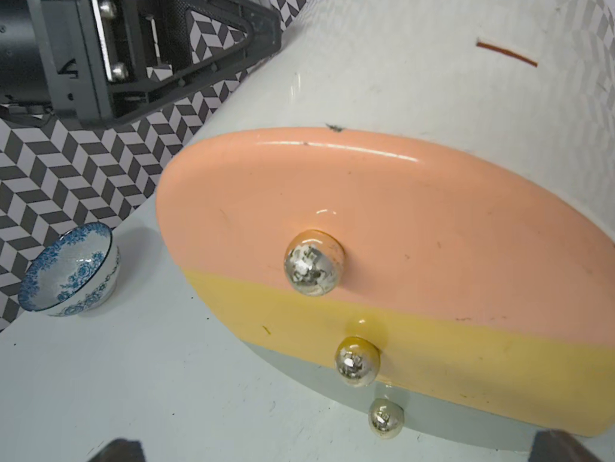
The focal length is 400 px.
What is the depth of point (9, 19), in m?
0.17
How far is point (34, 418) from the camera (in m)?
0.41
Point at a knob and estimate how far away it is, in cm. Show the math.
Position in the image: (315, 256)
Edges: (286, 251), (341, 275)
Size in the image = √((341 − 286)² + (275 − 251)²) = 60 px
Actual size ≈ 2.0 cm
Depth = focal length × actual size / size in the image = 400 × 2.0 / 60 = 13.3 cm
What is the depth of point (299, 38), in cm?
17.3
